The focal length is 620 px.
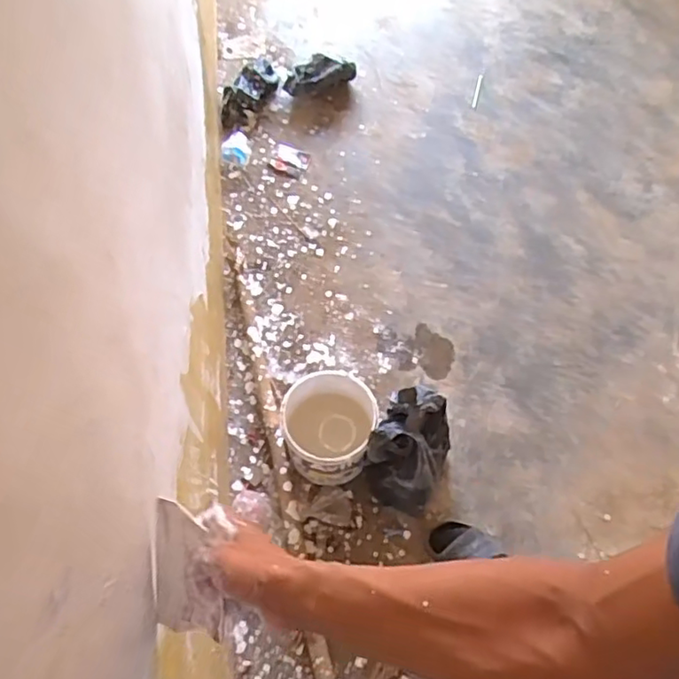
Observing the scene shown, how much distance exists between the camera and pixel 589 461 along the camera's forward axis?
4.328 ft

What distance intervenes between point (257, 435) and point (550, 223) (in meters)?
0.90

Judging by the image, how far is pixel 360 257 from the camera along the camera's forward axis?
151.4 cm

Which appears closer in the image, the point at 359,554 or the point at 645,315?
the point at 359,554

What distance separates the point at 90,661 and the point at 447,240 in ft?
4.18

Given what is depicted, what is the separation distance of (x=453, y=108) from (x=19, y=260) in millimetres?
1571

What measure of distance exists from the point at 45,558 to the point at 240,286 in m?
1.08

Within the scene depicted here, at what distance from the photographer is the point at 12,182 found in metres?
0.39

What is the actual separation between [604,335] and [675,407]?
0.21 m

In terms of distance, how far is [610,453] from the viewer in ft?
4.36

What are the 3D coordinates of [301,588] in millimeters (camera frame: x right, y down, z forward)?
(-30, 200, 501)

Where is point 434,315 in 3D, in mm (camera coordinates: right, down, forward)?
(224, -57, 1462)

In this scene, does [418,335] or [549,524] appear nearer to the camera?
[549,524]

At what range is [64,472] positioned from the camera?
1.416ft

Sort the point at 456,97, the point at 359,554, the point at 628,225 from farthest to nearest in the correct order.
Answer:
the point at 456,97
the point at 628,225
the point at 359,554

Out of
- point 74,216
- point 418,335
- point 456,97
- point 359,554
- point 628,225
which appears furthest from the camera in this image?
point 456,97

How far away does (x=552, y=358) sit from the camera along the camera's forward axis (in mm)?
1422

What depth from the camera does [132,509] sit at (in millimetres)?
589

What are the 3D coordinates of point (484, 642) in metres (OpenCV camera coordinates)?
(0.095, 0.197, 0.406)

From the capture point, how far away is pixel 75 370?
46.6 centimetres

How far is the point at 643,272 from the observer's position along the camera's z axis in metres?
1.52

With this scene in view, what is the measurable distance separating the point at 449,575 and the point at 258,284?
3.634 ft

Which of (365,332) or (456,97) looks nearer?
(365,332)
